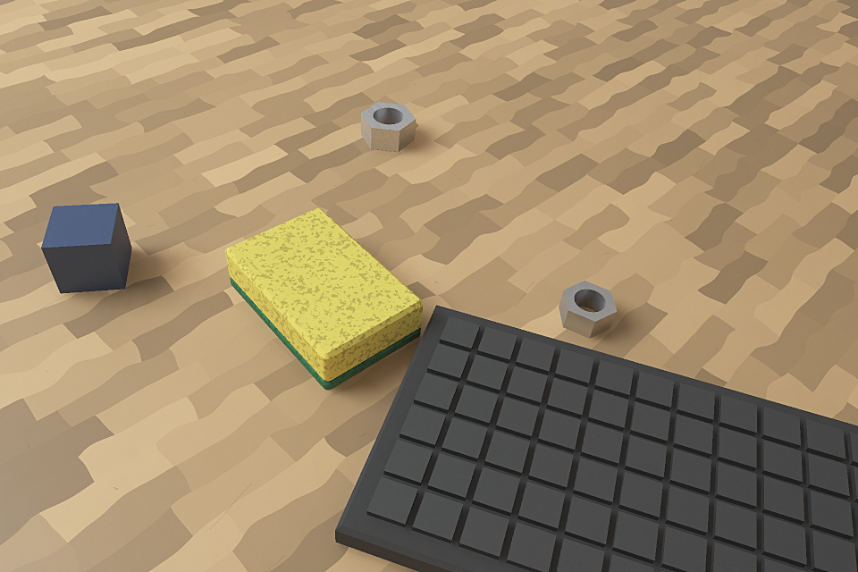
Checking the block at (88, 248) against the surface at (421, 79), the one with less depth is the block at (88, 248).
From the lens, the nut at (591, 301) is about 39.0 cm away.
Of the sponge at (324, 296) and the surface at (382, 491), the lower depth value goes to the surface at (382, 491).
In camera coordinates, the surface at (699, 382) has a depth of 34.4 cm.
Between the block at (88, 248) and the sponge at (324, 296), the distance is 12.0 cm.
